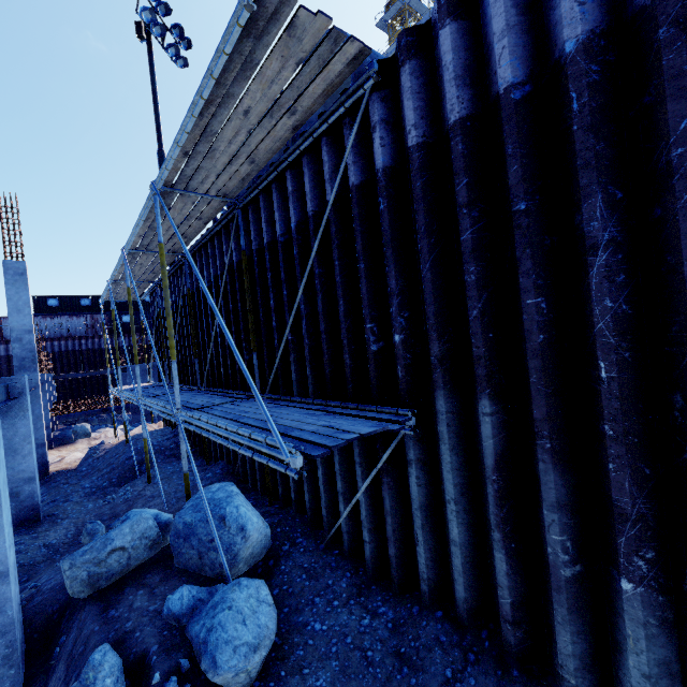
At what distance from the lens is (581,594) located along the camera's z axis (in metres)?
2.86

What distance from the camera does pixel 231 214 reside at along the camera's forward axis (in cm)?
716

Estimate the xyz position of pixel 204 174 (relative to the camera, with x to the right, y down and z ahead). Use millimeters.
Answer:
(-2344, -2851, 5793)

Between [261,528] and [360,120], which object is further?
[261,528]

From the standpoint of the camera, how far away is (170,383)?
503 inches

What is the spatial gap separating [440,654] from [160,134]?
18.7m

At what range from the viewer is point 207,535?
197 inches

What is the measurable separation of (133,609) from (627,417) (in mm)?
5946

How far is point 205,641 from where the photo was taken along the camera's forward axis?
3654 millimetres

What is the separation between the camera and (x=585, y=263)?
259 cm

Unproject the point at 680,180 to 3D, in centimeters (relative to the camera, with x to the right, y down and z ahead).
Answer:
(211, -102, 215)

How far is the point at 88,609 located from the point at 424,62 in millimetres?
7856

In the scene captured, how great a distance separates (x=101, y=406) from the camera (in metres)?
18.0

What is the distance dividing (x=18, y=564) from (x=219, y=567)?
475 centimetres

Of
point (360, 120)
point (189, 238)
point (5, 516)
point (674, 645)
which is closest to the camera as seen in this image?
point (674, 645)

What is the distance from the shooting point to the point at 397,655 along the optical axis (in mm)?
3693

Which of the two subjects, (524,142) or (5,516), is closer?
(524,142)

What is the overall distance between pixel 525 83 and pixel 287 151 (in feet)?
11.6

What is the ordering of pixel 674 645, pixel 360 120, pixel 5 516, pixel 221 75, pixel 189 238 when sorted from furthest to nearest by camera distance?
1. pixel 189 238
2. pixel 5 516
3. pixel 360 120
4. pixel 221 75
5. pixel 674 645

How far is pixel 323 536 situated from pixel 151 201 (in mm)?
6606

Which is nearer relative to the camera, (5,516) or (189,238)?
(5,516)

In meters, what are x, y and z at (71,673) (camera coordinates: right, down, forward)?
(-3.19, 3.87, 4.03)

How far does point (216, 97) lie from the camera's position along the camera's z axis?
4078 mm
